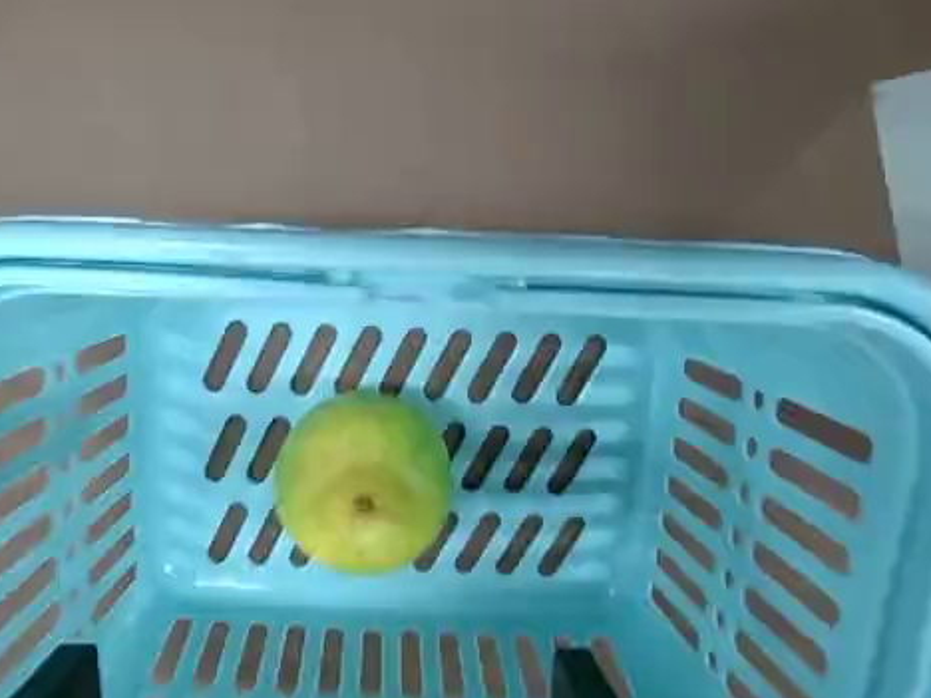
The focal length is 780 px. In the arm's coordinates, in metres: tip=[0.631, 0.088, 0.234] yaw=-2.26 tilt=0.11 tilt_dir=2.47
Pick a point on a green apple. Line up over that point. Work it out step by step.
Green apple: at (363, 480)
Spot straight below the gripper: (358, 431)
Error right in the picture ≈ 0.003 m
Error up in the picture ≈ -0.019 m
Picture right, in the arm's axes = (cos(yaw), sin(yaw)) = (cos(-2.26), sin(-2.26)) = (-0.636, -0.772)
Picture up, in the arm's axes = (-sin(yaw), cos(yaw)) = (0.772, -0.636)
Move = error right * picture right + error up * picture up = 0.003 * (-0.636, -0.772) + (-0.019) * (0.772, -0.636) = (-0.017, 0.010) m
Goal = tip + move = (0.631, 0.088) + (-0.017, 0.010) = (0.614, 0.098) m
Distance to move = sqrt((-0.017)^2 + 0.010^2) = 0.01972 m
Lined up before moving (within 0.02 m)? 0.01972 < 0.02, so yes
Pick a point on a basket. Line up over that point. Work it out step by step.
Basket: at (369, 255)
Spot straight below the gripper: (358, 431)
Error right in the picture ≈ 0.008 m
Error up in the picture ≈ 0.078 m
Picture right, in the arm's axes = (cos(yaw), sin(yaw)) = (cos(-2.26), sin(-2.26)) = (-0.636, -0.772)
Picture up, in the arm's axes = (-sin(yaw), cos(yaw)) = (0.772, -0.636)
Move = error right * picture right + error up * picture up = 0.008 * (-0.636, -0.772) + 0.078 * (0.772, -0.636) = (0.055, -0.056) m
Goal = tip + move = (0.631, 0.088) + (0.055, -0.056) = (0.686, 0.032) m
Distance to move = sqrt(0.055^2 + (-0.056)^2) = 0.078 m
Lined up before moving (within 0.02 m)? 0.078 >= 0.02, so no
